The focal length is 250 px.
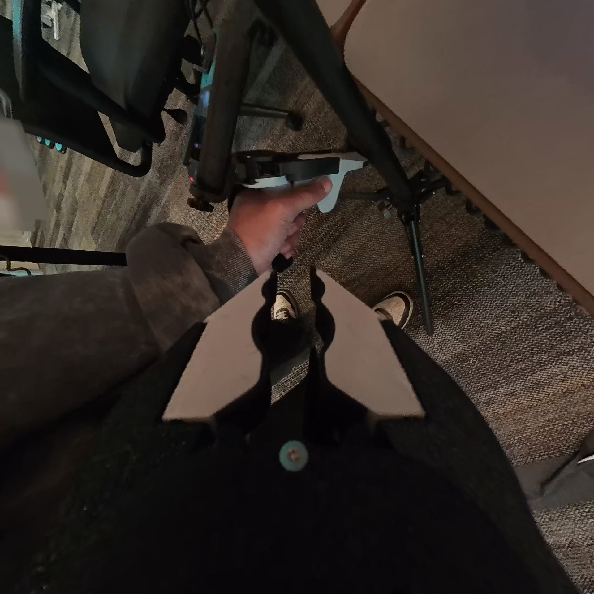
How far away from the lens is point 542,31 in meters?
0.121

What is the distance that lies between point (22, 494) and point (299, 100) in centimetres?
120.3

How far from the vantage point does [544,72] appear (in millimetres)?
121

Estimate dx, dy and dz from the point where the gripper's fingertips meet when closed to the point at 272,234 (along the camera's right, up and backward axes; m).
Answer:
(-0.022, 0.044, -0.085)

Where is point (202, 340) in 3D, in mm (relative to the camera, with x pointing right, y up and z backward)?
(-33, -15, -86)

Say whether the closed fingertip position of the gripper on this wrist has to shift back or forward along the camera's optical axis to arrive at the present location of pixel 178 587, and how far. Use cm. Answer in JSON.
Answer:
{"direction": "back", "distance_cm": 11.5}

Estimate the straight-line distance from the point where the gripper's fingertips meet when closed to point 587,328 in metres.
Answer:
0.810

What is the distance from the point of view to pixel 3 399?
0.161 m

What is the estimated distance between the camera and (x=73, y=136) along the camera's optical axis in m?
0.680

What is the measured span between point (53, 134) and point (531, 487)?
154.8 centimetres

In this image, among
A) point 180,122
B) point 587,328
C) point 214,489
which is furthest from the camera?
point 180,122

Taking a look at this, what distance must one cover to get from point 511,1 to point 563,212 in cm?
11.0

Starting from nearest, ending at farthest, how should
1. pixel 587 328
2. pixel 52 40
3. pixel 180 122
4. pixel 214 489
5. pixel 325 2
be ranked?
pixel 214 489 < pixel 325 2 < pixel 587 328 < pixel 180 122 < pixel 52 40

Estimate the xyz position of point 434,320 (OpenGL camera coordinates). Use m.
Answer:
(0.417, -0.070, -0.758)

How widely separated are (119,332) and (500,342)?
84.4 cm

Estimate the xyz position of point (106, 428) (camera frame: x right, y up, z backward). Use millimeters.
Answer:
(-46, -32, -60)

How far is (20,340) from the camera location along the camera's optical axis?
17.9 centimetres

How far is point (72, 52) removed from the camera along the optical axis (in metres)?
2.082

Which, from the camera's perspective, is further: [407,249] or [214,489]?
[407,249]

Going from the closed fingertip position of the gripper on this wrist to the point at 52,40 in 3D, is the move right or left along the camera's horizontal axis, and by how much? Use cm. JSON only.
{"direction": "left", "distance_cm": 225.8}

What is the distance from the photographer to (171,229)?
0.746 ft

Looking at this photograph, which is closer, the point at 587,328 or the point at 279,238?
the point at 279,238

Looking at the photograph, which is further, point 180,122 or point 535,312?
point 180,122

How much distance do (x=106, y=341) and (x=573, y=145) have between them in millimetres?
312

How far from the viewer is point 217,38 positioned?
171 millimetres

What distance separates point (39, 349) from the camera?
0.595 ft

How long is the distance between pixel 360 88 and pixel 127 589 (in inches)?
9.96
